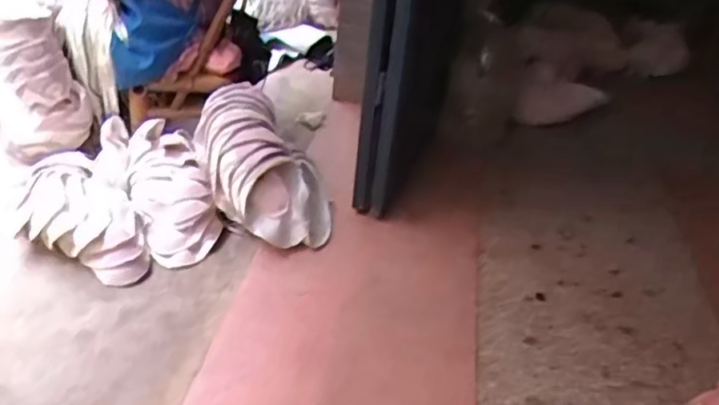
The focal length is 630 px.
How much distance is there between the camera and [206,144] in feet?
5.019

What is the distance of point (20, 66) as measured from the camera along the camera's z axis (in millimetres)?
1568

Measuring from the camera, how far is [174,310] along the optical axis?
1328 millimetres

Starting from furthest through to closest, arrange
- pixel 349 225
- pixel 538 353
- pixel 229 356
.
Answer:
pixel 349 225
pixel 538 353
pixel 229 356

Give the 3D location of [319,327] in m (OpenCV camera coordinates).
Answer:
(-0.082, 0.255, 1.290)

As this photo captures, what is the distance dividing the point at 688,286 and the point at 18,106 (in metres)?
1.777

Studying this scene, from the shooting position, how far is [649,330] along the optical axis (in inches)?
54.62

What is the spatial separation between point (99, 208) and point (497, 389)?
0.949m

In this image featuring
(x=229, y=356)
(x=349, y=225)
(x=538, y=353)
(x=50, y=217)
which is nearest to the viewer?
(x=229, y=356)

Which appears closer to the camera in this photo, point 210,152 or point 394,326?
point 394,326

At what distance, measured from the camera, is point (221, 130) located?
151.3cm

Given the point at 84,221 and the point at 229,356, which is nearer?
the point at 229,356

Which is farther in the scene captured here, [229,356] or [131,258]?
[131,258]

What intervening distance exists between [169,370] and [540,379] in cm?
71.5

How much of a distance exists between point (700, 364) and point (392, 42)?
934 mm

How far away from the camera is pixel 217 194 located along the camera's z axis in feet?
4.866

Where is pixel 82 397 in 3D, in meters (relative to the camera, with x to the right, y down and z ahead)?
(-0.503, 0.354, 1.150)

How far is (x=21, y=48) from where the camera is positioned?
5.066 ft

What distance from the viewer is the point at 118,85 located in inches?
67.38

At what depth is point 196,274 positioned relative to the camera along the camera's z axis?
55.86 inches

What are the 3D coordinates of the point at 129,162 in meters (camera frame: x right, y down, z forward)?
(-0.577, -0.099, 1.589)

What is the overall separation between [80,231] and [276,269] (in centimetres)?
43.6

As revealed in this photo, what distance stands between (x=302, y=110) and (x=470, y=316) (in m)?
1.108
